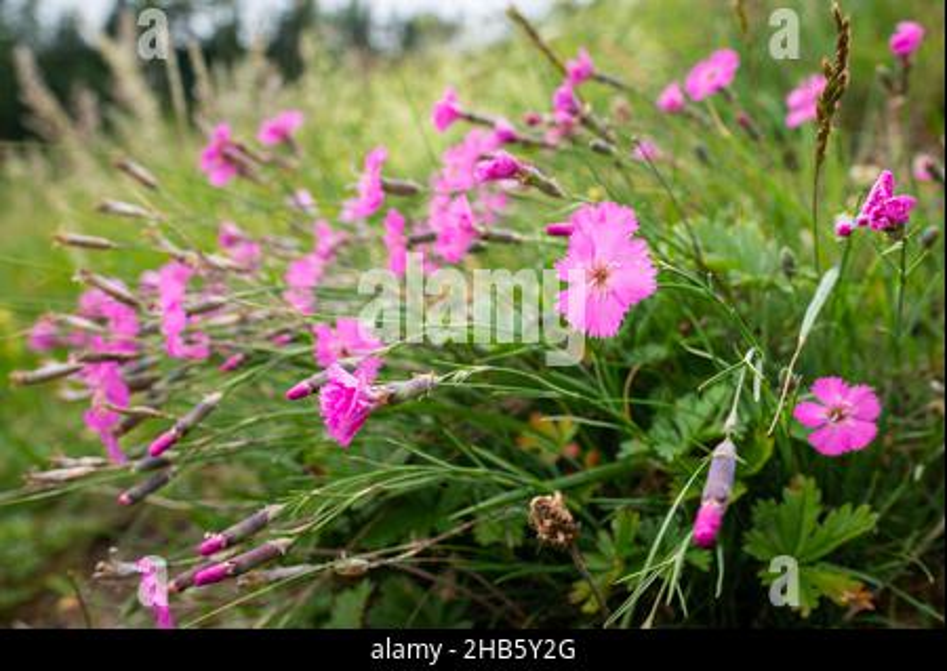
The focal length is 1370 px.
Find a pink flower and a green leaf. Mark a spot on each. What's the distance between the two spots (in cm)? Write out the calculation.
Pink flower: at (605, 270), depth ≈ 27.7 cm
Green leaf: at (809, 541), depth ≈ 30.7 cm
Difference across the image ≈ 7.7 cm
Depth difference = 30.7 - 27.7 = 3.0 cm
Straight-line distance = √(difference across the image² + depth difference²) = √(7.7² + 3.0²) = 8.3 cm
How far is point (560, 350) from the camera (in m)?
0.32
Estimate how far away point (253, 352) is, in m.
0.36
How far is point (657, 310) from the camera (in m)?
0.36
